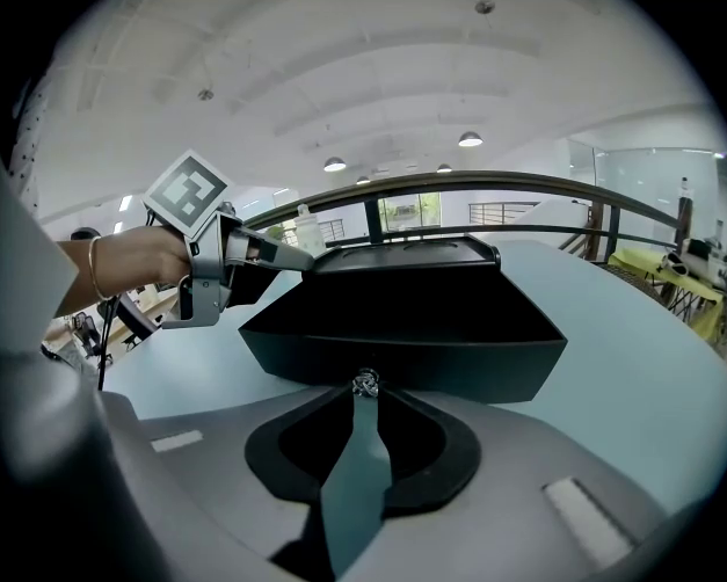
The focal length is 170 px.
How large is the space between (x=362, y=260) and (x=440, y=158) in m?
7.171

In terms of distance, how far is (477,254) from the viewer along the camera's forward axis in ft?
0.609

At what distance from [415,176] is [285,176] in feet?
18.185

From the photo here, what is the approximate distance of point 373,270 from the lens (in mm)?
211

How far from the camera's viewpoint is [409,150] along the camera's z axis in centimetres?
490.8

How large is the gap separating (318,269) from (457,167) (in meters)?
7.561

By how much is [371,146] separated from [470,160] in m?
3.543

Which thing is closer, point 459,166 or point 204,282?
point 204,282

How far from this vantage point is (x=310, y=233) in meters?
0.481

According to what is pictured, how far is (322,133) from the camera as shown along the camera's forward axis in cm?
361.8

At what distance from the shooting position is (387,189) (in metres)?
0.670

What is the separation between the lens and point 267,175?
160.35 inches

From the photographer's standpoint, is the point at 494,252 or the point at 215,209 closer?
the point at 215,209

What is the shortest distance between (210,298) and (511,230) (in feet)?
3.276

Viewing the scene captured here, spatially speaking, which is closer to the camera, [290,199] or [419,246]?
[419,246]

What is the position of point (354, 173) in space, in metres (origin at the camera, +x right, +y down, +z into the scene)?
(-0.356, -4.373, 5.820)

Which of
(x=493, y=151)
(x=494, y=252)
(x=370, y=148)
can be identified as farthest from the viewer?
(x=370, y=148)

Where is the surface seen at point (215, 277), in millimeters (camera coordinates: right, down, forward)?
(-135, -12, 132)

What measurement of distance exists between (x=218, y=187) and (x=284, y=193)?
6.169 m

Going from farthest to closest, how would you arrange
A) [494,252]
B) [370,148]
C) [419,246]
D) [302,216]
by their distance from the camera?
[370,148] > [302,216] > [419,246] > [494,252]

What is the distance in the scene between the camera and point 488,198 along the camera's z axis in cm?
468.1

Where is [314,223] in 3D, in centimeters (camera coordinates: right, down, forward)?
(-14.2, -19.7, 48.4)

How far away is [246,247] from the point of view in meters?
0.155
